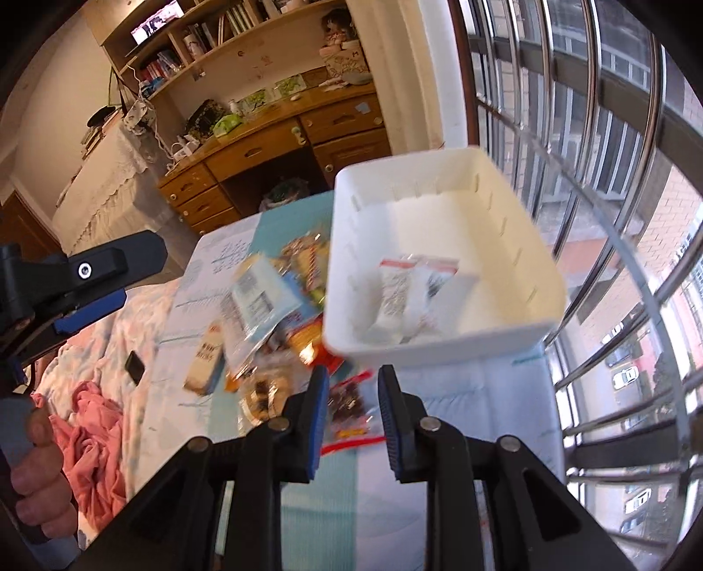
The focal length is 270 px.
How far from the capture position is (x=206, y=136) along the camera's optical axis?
3.700 ft

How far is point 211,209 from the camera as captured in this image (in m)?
1.210

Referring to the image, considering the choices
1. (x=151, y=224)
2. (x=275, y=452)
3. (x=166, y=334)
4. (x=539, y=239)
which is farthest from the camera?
(x=151, y=224)

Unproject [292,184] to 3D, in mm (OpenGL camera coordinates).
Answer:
(-347, 684, -1435)

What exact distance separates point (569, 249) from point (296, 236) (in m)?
1.434

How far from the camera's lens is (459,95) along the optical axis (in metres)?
0.367

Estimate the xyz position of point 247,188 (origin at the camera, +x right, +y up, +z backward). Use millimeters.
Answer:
(-577, 622, -1299)

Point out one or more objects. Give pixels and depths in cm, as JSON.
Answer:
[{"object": "red-edged packet", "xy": [348, 408], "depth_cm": 27.1}, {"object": "white plastic bin", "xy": [540, 268], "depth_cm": 24.4}]

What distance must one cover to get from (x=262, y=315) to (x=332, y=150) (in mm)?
942

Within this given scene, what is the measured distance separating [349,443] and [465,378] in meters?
0.144

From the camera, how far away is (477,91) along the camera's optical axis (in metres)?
0.525

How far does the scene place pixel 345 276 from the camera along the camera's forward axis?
32.7cm

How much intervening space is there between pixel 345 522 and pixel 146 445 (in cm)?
39.4

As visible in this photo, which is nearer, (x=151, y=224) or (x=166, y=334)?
(x=166, y=334)

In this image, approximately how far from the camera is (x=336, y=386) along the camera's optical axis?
0.948 ft

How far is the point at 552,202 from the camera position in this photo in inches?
38.34

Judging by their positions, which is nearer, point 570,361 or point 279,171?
point 570,361

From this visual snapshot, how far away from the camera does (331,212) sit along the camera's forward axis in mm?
487
